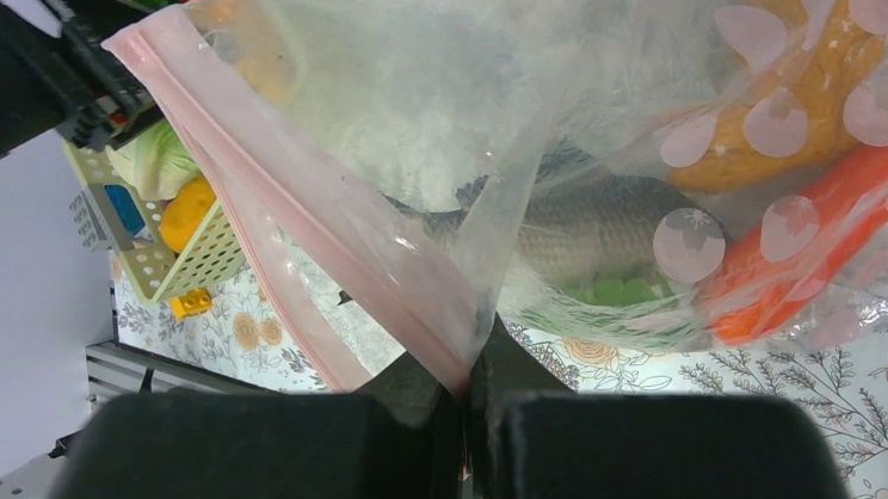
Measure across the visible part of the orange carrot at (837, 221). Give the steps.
True span ≈ 3.6 cm
Opposite edges: (809, 187), (860, 248)
Apparent span = √((860 - 809)² + (248 - 187)²) = 80 px
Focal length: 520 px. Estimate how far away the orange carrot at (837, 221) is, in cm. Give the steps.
Depth = focal length · true span / apparent span = 520 · 3.6 / 80 = 23.4 cm
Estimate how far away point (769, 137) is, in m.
0.252
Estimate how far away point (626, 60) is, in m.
0.308
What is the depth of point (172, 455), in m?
0.031
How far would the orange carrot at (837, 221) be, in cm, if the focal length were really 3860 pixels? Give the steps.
Depth = focal length · true span / apparent span = 3860 · 3.6 / 80 = 173.7 cm
